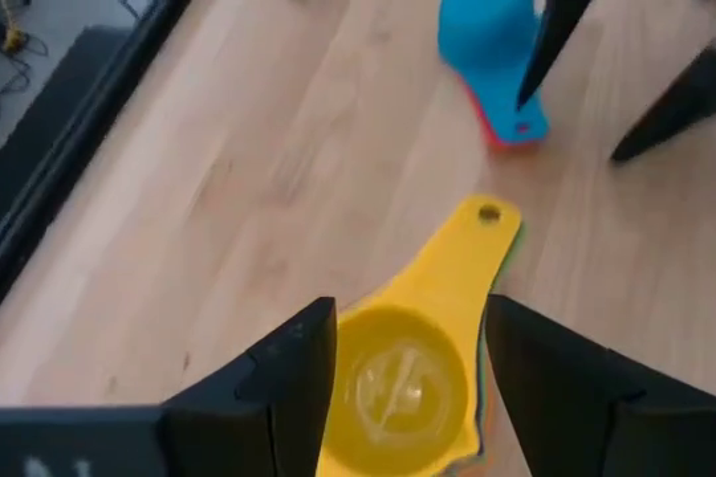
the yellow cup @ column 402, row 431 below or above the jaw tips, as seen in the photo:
below
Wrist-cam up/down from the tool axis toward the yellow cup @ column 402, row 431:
down
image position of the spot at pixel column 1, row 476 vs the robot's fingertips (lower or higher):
lower
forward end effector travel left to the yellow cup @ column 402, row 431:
1.8 inches
